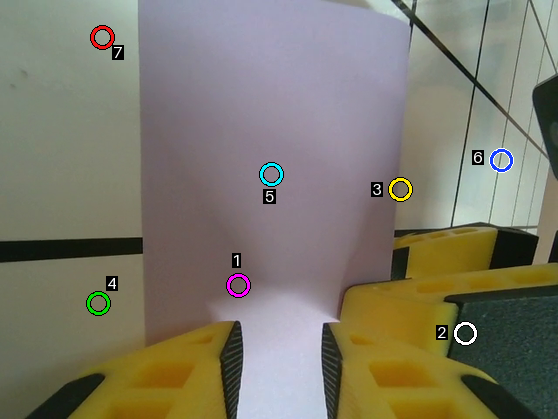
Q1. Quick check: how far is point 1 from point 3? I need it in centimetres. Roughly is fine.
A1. ~11 cm

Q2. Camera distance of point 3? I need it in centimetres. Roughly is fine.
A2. ~17 cm

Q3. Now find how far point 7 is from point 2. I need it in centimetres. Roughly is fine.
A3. ~11 cm

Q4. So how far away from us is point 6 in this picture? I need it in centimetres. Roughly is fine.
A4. ~30 cm

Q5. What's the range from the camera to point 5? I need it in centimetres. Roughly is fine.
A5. ~11 cm

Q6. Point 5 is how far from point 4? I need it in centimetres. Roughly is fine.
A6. ~6 cm

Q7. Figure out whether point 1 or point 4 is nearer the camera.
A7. point 4

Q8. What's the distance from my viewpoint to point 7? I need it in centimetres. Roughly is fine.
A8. ~7 cm

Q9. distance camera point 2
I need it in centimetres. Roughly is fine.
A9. ~9 cm

